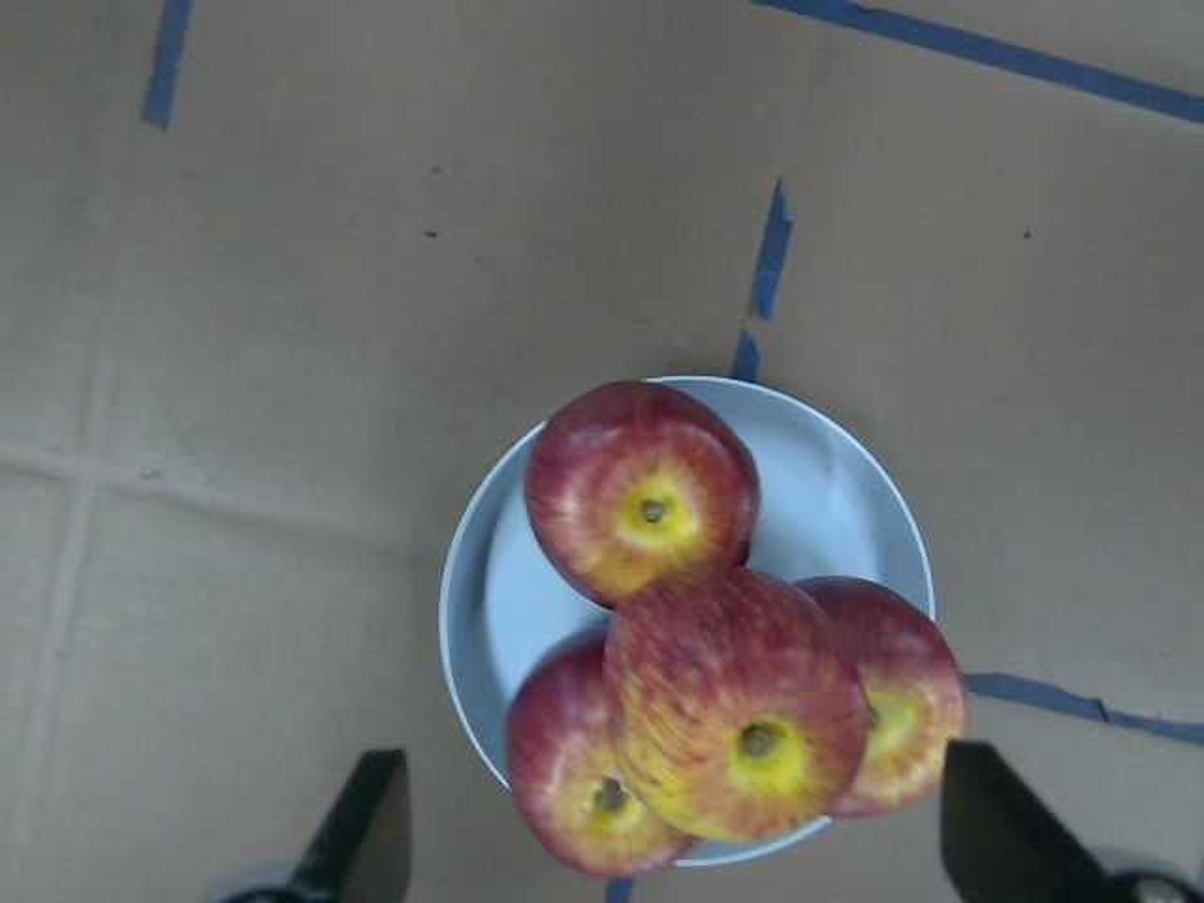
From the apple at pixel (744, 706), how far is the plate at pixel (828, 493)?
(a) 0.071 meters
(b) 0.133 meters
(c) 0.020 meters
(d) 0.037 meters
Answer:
b
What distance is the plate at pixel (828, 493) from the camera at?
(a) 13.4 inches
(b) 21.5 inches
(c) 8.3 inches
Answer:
a
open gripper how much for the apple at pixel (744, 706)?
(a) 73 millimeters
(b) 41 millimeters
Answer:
a
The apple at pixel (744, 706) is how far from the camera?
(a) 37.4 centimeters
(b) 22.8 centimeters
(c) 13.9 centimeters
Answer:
b
